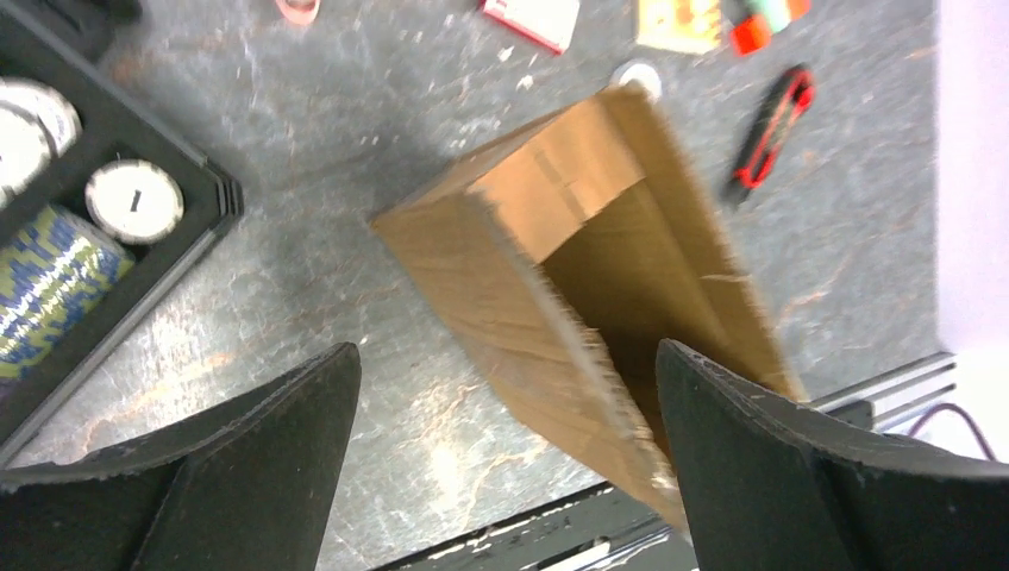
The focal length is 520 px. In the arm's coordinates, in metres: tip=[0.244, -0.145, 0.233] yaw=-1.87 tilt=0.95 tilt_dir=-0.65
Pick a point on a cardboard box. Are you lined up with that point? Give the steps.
Cardboard box: pixel (597, 196)
Spot straight below the gripper: (365, 312)
Error right in the picture ≈ 0.064 m
Error up in the picture ≈ 0.055 m
Picture right, in the arm's axes = (cos(yaw), sin(yaw)) = (cos(-1.87), sin(-1.87)) = (-0.295, -0.956)
Picture up, in the arm's axes = (-sin(yaw), cos(yaw)) = (0.956, -0.295)
Move = error right × picture right + error up × picture up = 0.064 × (-0.295, -0.956) + 0.055 × (0.956, -0.295) = (0.034, -0.077) m
New position = tip + move = (0.244, -0.145) + (0.034, -0.077) = (0.278, -0.222) m
Distance to move = √(0.034² + (-0.077)²) = 0.084 m
Lined up (within 0.02 m)? 0.084 ≥ 0.02, so no
